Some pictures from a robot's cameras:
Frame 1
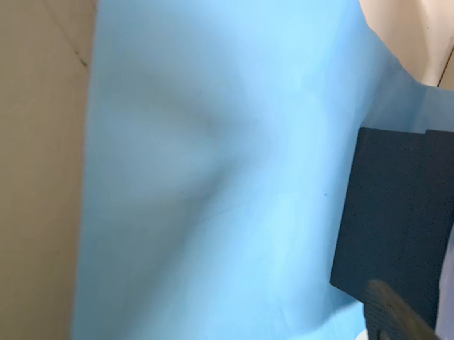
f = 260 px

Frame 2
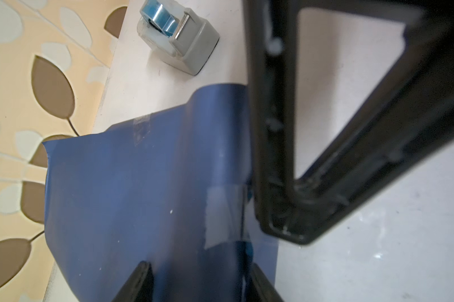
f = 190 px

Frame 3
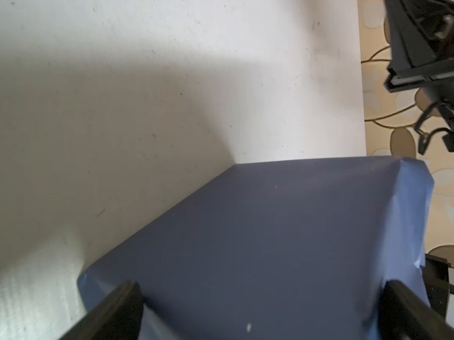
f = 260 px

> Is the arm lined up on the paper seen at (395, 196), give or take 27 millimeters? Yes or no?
No.
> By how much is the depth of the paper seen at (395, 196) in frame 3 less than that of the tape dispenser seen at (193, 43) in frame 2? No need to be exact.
83 millimeters.
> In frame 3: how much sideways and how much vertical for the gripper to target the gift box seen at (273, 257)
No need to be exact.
Right: 6 millimeters / up: 7 millimeters.
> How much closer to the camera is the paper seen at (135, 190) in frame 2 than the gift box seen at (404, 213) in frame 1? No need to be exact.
53 millimeters.
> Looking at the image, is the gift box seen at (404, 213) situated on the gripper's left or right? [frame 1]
Right.
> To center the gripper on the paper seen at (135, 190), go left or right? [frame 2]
Left.
